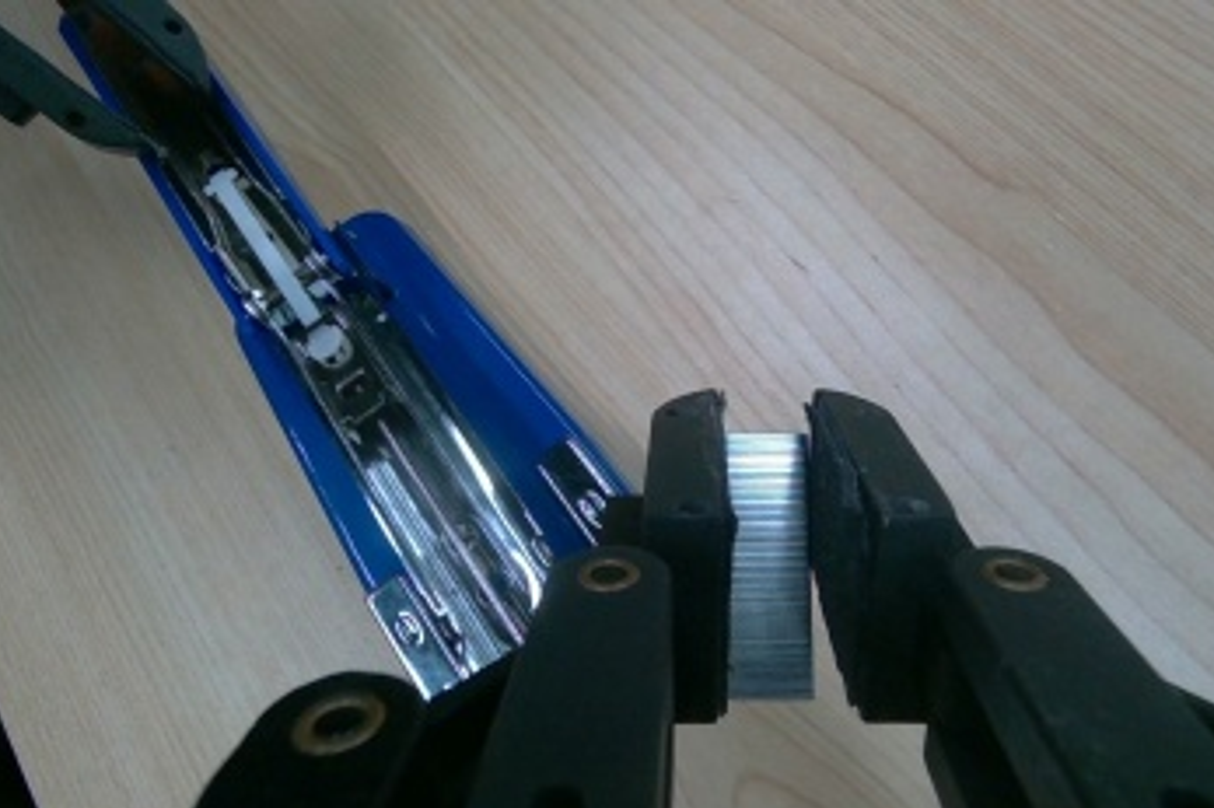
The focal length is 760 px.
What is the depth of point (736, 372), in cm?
17.2
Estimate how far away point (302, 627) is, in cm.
17.0
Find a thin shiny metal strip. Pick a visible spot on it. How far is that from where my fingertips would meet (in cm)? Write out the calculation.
Where the fingertips would meet: at (765, 463), depth: about 11.2 cm
Thin shiny metal strip: at (771, 655), depth: about 9.1 cm
Ahead = object depth - fingertip depth = 9.1 - 11.2 = -2.1 cm
Right of the fingertips: about -0.1 cm
Down from the fingertips: about 2.2 cm
Distance = sqrt(ahead^2 + right^2 + down^2) = sqrt((-2.1)^2 + (-0.1)^2 + 2.2^2) = 3.0 cm
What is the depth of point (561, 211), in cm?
19.1
